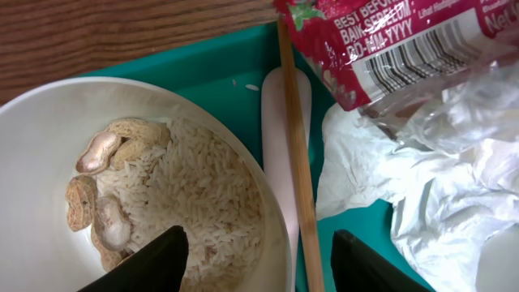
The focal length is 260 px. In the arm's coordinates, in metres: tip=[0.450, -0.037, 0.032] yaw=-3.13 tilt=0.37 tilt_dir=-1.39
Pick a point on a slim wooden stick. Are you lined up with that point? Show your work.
Slim wooden stick: at (300, 162)
Spot straight below the gripper: (260, 221)
Offset right in the picture ≈ 0.016 m
Offset up in the picture ≈ 0.026 m
Picture right, in the arm's axes = (cos(yaw), sin(yaw)) = (cos(-3.13), sin(-3.13)) = (-1.000, -0.012)
Picture up, in the arm's axes = (-sin(yaw), cos(yaw)) = (0.012, -1.000)
Move = offset right · picture right + offset up · picture up = 0.016 · (-1.000, -0.012) + 0.026 · (0.012, -1.000) = (-0.016, -0.026) m
New position = tip + move = (0.450, -0.037) + (-0.016, -0.026) = (0.434, -0.063) m
Distance to move = √((-0.016)² + (-0.026)²) = 0.031 m
Lined up (within 0.02 m)? 0.031 ≥ 0.02, so no
